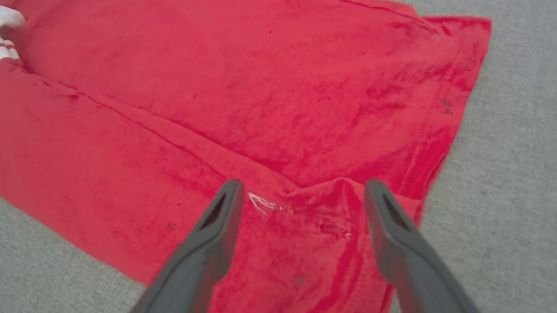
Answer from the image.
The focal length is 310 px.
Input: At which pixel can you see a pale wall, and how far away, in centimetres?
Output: No pale wall in this image
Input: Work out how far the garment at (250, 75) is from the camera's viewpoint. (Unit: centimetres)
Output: 20.6
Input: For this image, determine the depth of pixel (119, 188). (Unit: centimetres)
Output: 18.1
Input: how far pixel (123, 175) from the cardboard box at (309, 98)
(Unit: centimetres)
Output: Can't see any cardboard box
